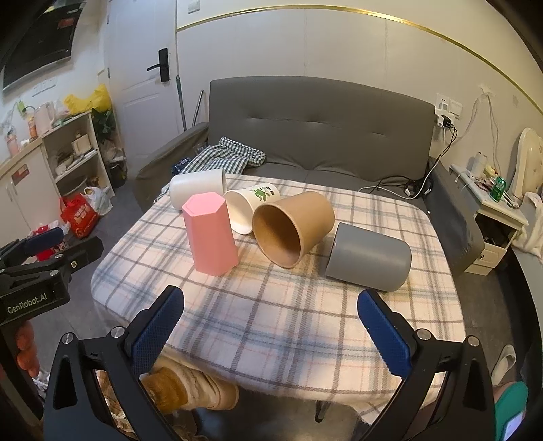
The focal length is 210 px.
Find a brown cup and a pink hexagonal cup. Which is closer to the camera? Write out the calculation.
Brown cup: pixel (302, 212), depth ≈ 24.4 cm
Pink hexagonal cup: pixel (206, 218), depth ≈ 21.6 cm
Comparison: 21.6 < 24.4
Closer: pink hexagonal cup
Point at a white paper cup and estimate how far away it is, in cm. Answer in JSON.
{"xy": [185, 186], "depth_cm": 33.7}
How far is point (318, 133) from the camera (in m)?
0.869
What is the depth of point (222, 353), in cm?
18.6
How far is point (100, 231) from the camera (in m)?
1.093
